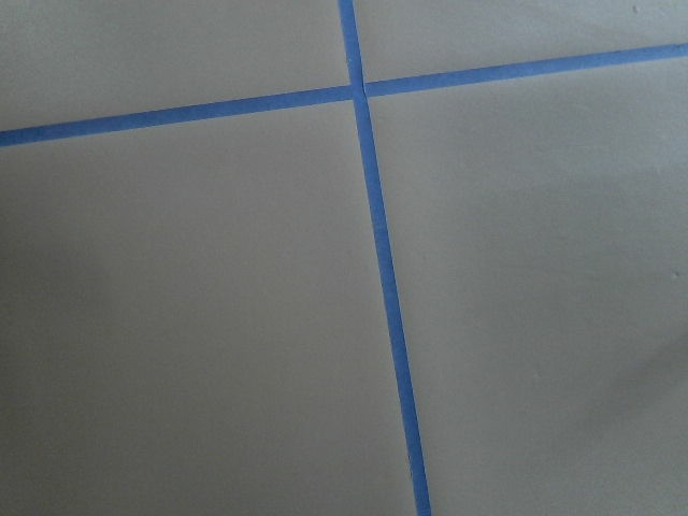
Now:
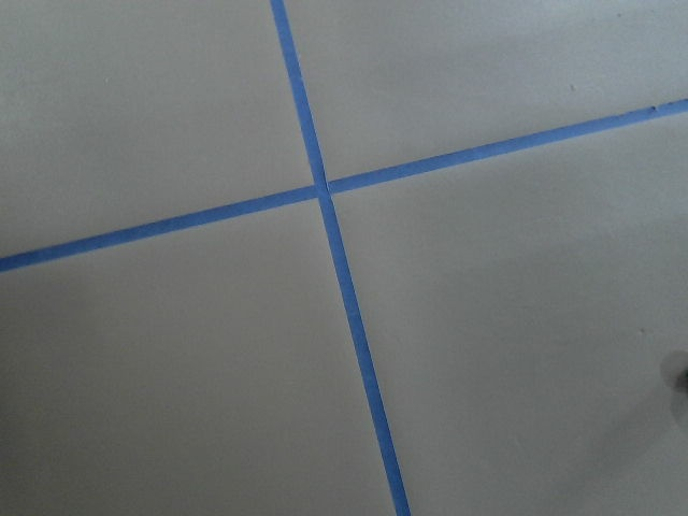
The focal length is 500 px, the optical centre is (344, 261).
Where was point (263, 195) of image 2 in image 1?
[295, 90]
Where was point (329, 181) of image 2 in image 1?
[366, 82]
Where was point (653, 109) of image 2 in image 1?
out of view
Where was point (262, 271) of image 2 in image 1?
[287, 173]
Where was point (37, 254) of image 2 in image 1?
[44, 130]
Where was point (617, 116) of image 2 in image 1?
[677, 45]
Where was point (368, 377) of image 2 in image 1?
[389, 295]
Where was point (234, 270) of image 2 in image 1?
[257, 169]
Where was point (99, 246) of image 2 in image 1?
[113, 129]
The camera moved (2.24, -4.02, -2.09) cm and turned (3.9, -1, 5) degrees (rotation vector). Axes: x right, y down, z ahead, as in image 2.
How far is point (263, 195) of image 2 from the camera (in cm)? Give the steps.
In image 1: (295, 90)
Lens distortion: small
Corrected for the turn = (295, 90) rotated by (-3.9, 1, -5) degrees = (292, 132)
Disparity in y = 132 - 195 = -63 px
Pixels from centre = 132 - 261 = -129 px
Depth = (focal length × move down - pixels from centre × move ahead) / disparity = (500 × (-4.02) - (-129) × (-2.09)) / (-63) = (-2010 - 269.61) / (-63) = -2279.61 / (-63) = 36.2 cm
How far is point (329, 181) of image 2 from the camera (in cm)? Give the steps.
In image 1: (366, 82)
Lens distortion: small
Corrected for the turn = (366, 82) rotated by (-3.9, 1, -5) degrees = (360, 118)
Disparity in y = 118 - 181 = -63 px
Pixels from centre = 118 - 261 = -143 px
Depth = (focal length × move down - pixels from centre × move ahead) / disparity = (500 × (-4.02) - (-143) × (-2.09)) / (-63) = (-2010 - 298.87) / (-63) = -2308.87 / (-63) = 36.6 cm
